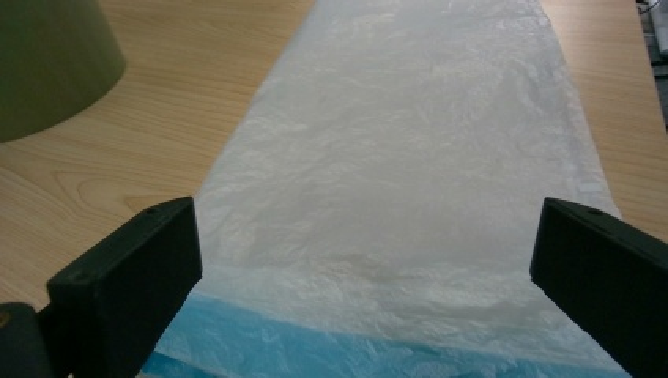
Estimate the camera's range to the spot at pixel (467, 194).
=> That's 0.184 m.
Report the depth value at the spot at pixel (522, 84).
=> 0.240 m, roughly.
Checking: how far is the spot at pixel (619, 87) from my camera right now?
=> 0.235 m, roughly.
